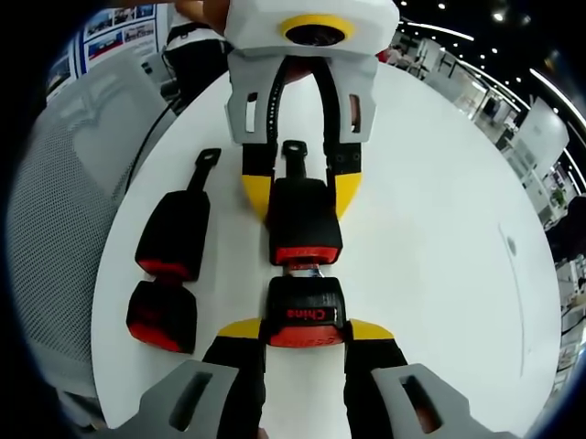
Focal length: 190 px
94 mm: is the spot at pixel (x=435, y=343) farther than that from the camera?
yes

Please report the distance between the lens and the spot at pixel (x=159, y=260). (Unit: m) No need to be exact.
The depth is 0.11 m.

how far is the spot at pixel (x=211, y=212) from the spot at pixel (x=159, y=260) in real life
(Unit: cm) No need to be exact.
Looks like 7 cm.

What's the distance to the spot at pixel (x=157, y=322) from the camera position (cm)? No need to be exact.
It's roughly 9 cm from the lens.

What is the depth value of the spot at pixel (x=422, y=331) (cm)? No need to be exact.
About 13 cm.

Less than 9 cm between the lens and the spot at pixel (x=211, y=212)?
no

